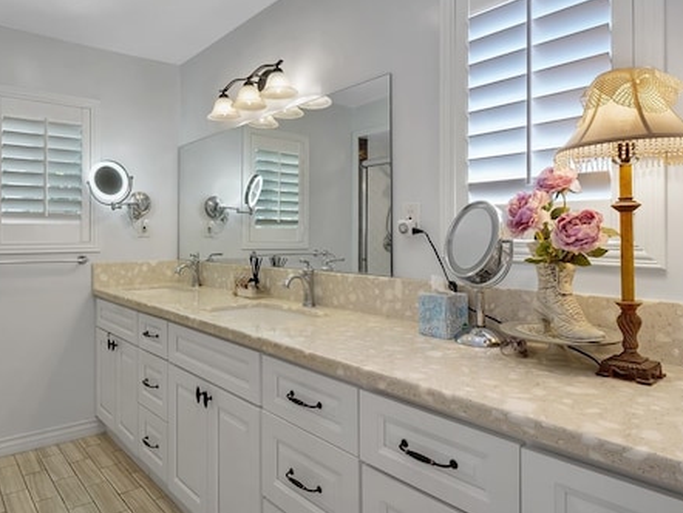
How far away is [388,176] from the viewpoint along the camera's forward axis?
1866 mm

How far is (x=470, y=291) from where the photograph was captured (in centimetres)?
161

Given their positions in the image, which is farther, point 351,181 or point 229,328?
point 351,181

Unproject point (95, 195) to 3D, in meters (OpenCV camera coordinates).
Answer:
(-1.47, -0.37, 2.77)

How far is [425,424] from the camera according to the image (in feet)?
3.47

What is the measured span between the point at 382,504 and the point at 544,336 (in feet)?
1.83

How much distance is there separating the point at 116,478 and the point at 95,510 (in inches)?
11.3

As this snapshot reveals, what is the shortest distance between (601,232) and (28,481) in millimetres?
2708

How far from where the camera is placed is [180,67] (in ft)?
10.4

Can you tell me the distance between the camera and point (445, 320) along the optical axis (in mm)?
1503

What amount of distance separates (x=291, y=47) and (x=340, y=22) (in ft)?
1.16

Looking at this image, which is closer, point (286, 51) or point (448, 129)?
point (448, 129)

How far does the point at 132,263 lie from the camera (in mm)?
2984

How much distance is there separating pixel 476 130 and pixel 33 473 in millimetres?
2645

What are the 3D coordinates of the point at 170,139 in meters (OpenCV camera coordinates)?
(-1.15, -0.79, 3.14)

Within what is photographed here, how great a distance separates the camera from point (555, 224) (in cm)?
119

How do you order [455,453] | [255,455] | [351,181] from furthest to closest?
[351,181] > [255,455] > [455,453]

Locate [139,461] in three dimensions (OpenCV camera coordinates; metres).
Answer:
(-0.99, 0.99, 2.36)

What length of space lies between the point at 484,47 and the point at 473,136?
11.3 inches

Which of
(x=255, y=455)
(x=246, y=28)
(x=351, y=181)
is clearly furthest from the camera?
(x=246, y=28)

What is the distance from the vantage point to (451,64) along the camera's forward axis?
163cm

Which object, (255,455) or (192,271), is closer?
(255,455)

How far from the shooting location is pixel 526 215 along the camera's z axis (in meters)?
1.25
